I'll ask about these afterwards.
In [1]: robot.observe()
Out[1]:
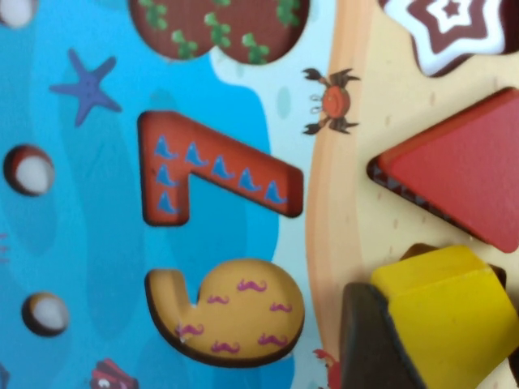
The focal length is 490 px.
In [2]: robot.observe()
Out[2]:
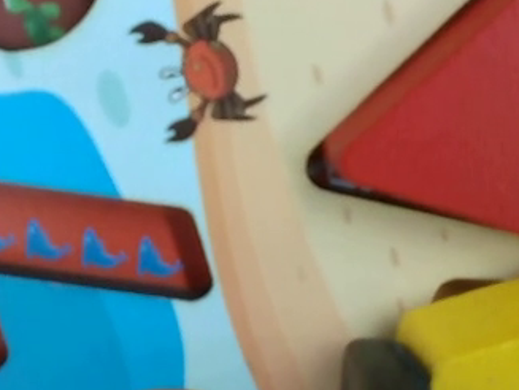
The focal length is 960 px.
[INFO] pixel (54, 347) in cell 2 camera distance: 11.3 centimeters
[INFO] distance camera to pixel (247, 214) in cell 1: 11.1 centimeters
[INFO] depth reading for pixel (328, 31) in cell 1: 10.3 centimeters
